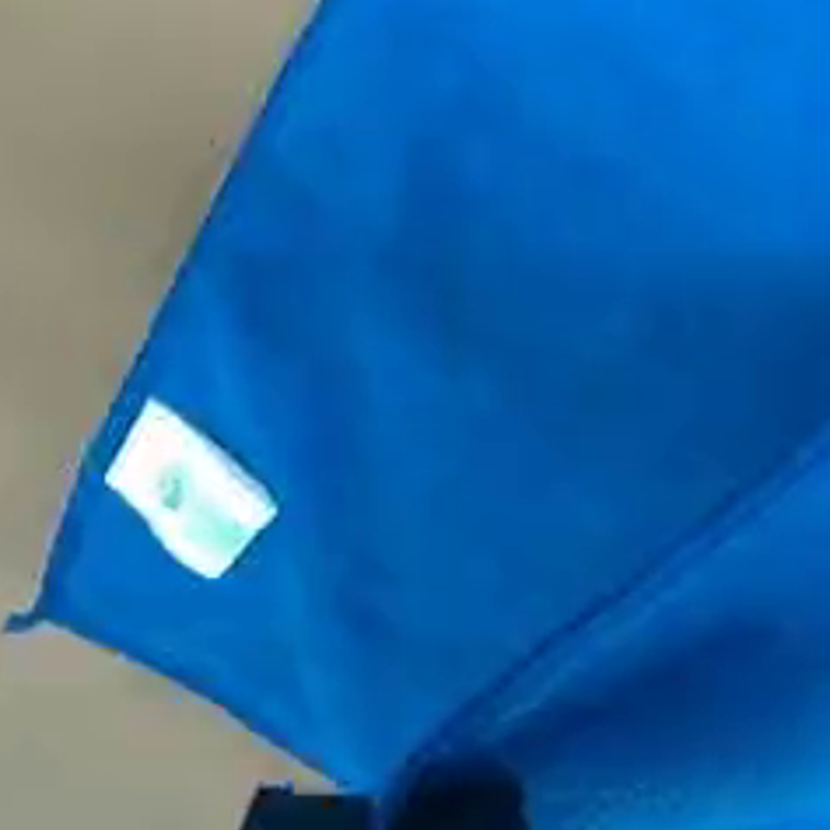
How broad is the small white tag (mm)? It measures about 33 millimeters.
